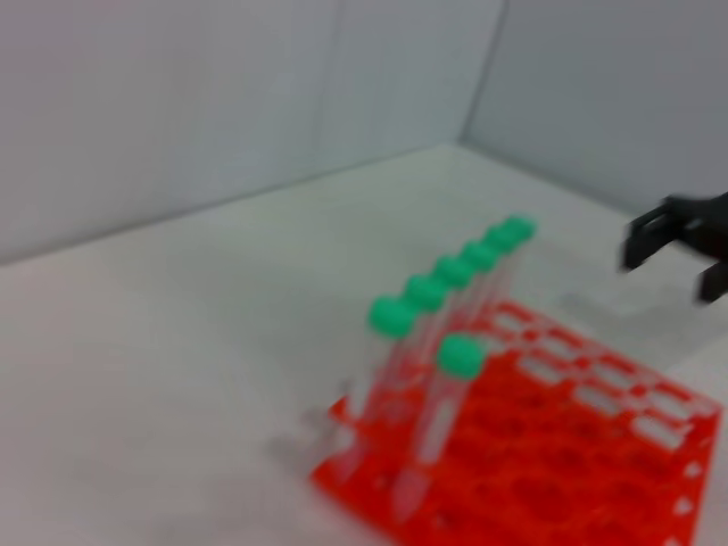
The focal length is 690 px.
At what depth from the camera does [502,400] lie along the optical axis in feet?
1.273

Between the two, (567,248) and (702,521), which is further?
(567,248)

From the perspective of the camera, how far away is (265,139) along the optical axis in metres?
0.640

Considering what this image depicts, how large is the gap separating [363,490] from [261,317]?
6.50 inches

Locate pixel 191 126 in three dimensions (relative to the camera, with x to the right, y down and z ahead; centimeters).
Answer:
(-13.1, -11.9, 55.3)

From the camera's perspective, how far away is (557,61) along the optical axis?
35.76 inches

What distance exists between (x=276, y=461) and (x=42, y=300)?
18.4 cm

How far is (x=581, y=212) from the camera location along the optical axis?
885mm

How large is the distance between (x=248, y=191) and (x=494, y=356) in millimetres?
319

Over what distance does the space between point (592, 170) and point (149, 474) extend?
767mm

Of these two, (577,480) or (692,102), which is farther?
(692,102)

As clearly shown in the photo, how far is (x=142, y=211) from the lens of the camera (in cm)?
55.5

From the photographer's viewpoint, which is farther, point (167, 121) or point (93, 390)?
point (167, 121)

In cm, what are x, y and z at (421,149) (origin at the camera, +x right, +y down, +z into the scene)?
(8.7, -17.0, 92.6)

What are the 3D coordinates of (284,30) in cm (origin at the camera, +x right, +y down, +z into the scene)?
(-6.0, -20.7, 58.6)

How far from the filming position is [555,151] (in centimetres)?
95.2

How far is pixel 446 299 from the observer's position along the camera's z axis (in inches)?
14.36

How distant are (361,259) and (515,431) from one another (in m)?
0.262

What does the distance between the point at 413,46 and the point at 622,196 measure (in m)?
0.362

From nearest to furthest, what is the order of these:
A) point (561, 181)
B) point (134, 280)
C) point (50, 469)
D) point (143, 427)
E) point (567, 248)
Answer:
point (50, 469) → point (143, 427) → point (134, 280) → point (567, 248) → point (561, 181)

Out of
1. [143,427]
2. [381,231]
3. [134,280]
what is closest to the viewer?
[143,427]

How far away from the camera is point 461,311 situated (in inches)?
15.52

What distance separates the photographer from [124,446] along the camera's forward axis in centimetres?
34.9
